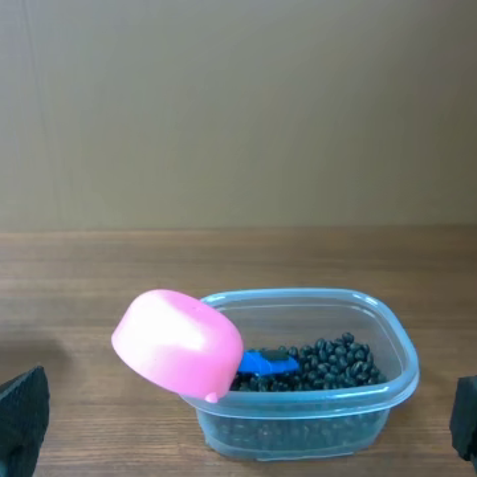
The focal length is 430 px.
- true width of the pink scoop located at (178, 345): 2.6 in
